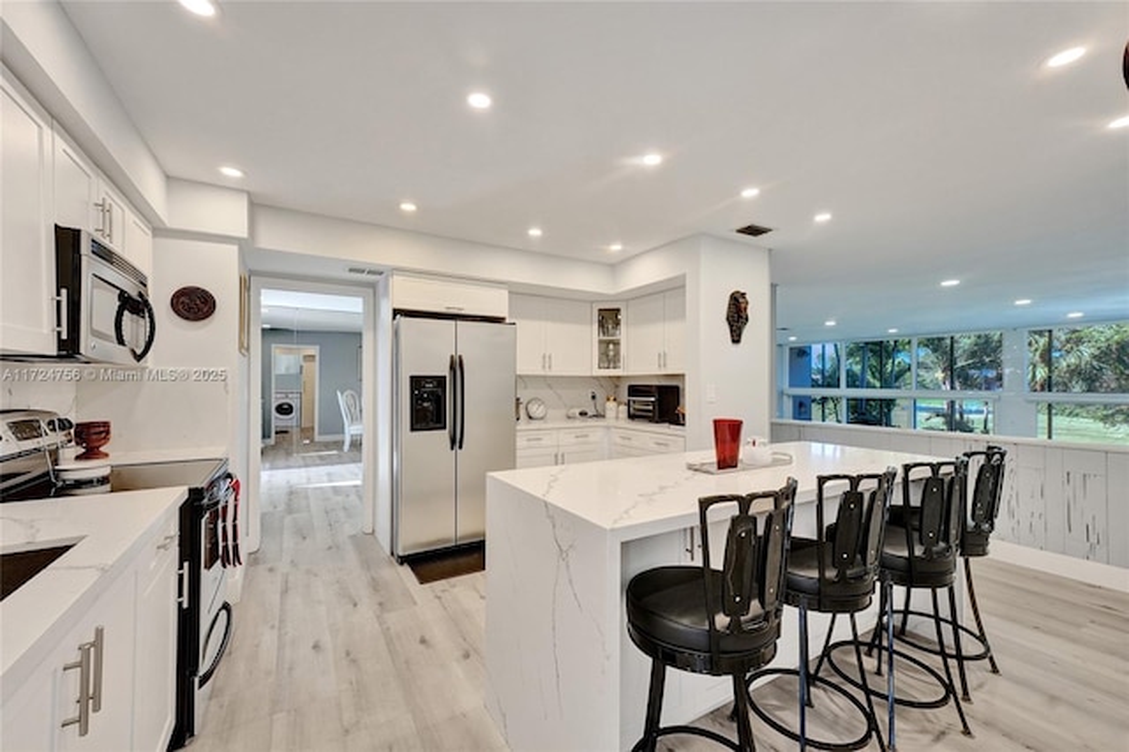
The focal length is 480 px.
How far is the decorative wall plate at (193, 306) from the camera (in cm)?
289.5
